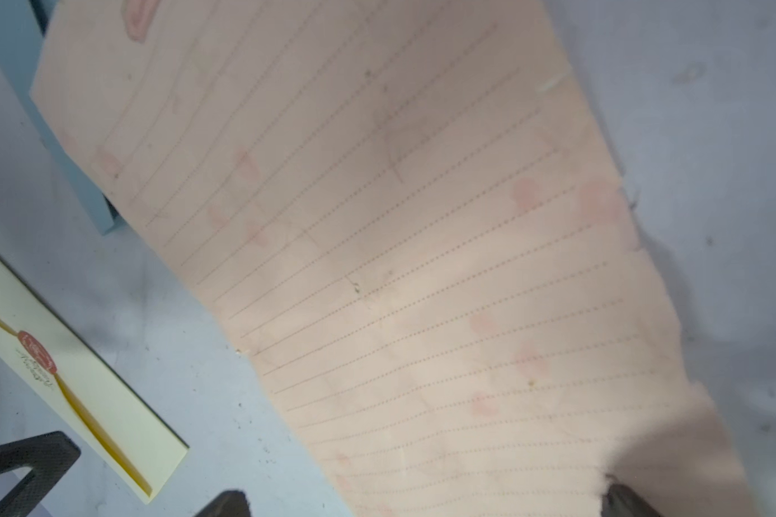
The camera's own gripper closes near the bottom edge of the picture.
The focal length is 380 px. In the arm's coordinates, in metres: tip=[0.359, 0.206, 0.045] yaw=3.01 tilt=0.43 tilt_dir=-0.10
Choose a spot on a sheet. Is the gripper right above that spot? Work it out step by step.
Sheet: pixel (413, 285)
Spot straight below the gripper: (460, 425)
Offset right in the image: about -0.016 m
Offset up in the image: about 0.043 m
Image right, in the arm's axes = (cos(yaw), sin(yaw)) = (cos(3.01), sin(3.01)) = (-0.991, 0.131)
Image up, in the arm's axes = (-sin(yaw), cos(yaw)) = (-0.131, -0.991)
Move = offset right * image right + offset up * image up = -0.016 * (-0.991, 0.131) + 0.043 * (-0.131, -0.991) = (0.010, -0.045) m
Goal = tip + move = (0.359, 0.206) + (0.010, -0.045) = (0.369, 0.161) m
Distance to move = sqrt(0.010^2 + (-0.045)^2) = 0.046 m
Lined up (within 0.02 m)? 0.046 >= 0.02, so no
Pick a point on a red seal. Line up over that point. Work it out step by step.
Red seal: pixel (38, 352)
Spot straight below the gripper: (460, 425)
Offset right in the image: about -0.270 m
Offset up in the image: about -0.051 m (measured parallel to the ground, though from here the point appears above the landing spot)
Image right, in the arm's axes = (cos(yaw), sin(yaw)) = (cos(3.01), sin(3.01)) = (-0.991, 0.131)
Image up, in the arm's axes = (-sin(yaw), cos(yaw)) = (-0.131, -0.991)
Move = offset right * image right + offset up * image up = -0.270 * (-0.991, 0.131) + (-0.051) * (-0.131, -0.991) = (0.274, 0.015) m
Goal = tip + move = (0.359, 0.206) + (0.274, 0.015) = (0.633, 0.221) m
Distance to move = sqrt(0.274^2 + 0.015^2) = 0.274 m
Lined up before moving (within 0.02 m)? 0.274 >= 0.02, so no
